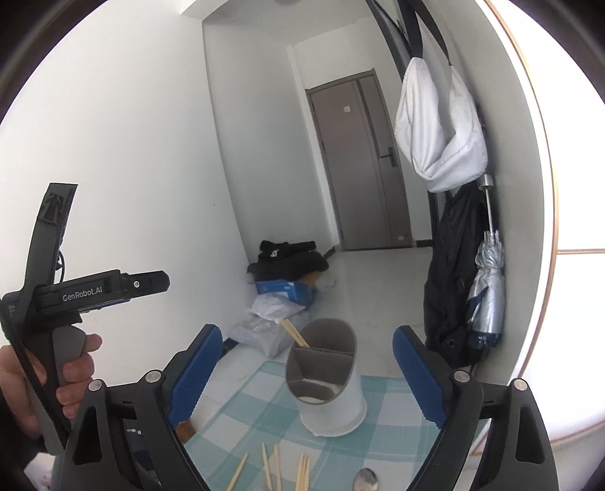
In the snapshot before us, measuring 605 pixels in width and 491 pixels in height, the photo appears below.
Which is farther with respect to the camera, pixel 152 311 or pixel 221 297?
pixel 221 297

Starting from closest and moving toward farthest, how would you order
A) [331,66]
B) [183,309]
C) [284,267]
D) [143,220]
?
[143,220], [183,309], [284,267], [331,66]

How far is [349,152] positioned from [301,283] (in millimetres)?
1643

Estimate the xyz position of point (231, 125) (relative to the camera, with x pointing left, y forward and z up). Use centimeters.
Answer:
(56.2, 140.5, 98.8)

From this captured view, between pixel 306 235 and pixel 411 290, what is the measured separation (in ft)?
3.765

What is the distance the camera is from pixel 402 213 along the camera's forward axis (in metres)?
2.325

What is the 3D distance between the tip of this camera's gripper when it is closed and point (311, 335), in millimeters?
250

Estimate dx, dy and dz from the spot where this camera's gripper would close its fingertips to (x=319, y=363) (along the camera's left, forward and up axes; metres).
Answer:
(-0.014, 0.208, -0.119)

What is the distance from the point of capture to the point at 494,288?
1.099 feet

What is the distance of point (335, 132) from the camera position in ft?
7.570

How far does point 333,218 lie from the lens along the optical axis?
8.833 feet

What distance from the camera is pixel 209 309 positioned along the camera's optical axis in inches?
48.58

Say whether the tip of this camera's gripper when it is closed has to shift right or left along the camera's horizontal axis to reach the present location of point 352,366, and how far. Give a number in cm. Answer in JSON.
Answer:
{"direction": "right", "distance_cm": 5.7}

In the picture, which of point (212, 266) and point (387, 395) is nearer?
point (387, 395)

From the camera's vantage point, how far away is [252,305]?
147.1 cm

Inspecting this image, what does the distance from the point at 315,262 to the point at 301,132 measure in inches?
60.68

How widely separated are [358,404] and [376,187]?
2.380 m

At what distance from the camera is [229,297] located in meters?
1.364

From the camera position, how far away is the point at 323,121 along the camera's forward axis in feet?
7.595

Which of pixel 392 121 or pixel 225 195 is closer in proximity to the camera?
pixel 225 195

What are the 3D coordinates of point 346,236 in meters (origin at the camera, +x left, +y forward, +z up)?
(-0.444, 2.751, 0.314)

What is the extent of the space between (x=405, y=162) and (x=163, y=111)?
216.6 cm

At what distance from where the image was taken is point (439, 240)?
42.8cm

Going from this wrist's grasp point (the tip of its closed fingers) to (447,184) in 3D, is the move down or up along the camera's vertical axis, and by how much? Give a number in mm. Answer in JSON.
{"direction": "up", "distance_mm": 189}

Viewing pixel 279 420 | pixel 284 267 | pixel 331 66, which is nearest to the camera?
pixel 279 420

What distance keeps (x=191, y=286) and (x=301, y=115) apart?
2183mm

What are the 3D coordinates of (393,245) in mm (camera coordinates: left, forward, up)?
(-949, 2515, 191)
